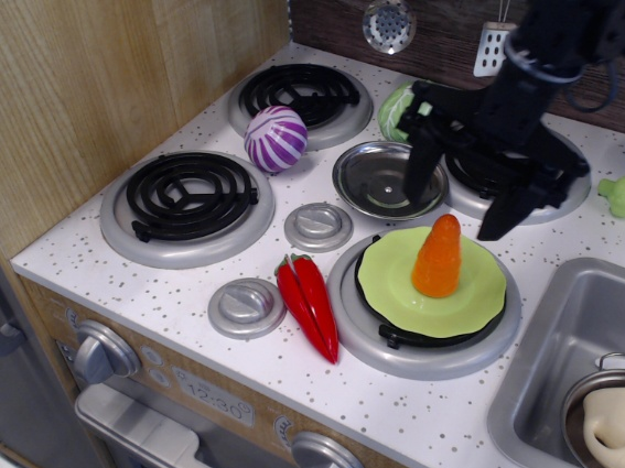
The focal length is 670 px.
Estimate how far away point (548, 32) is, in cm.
30.1
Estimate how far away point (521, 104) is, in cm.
32.7
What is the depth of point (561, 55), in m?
0.300
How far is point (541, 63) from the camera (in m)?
0.309
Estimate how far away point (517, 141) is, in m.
0.342
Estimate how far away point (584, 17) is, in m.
0.285
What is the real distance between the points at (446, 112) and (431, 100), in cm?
1.0
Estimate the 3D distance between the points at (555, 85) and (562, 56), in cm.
1.3
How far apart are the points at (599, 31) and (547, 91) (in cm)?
3.8
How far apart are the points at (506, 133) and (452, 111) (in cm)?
3.0
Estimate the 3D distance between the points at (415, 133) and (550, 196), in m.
0.081
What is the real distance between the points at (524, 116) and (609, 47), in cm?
4.9
